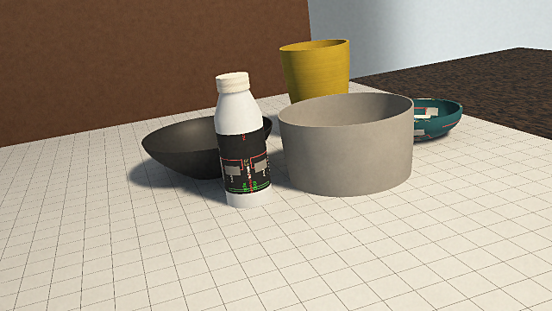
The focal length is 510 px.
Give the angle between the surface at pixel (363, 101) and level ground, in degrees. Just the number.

88

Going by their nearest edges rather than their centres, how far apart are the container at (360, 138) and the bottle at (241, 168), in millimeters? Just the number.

21

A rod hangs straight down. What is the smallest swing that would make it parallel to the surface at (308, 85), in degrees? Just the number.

6

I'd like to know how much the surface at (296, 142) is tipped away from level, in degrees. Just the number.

87

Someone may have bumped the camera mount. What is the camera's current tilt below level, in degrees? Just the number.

18

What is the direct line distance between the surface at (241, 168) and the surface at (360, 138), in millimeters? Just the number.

111

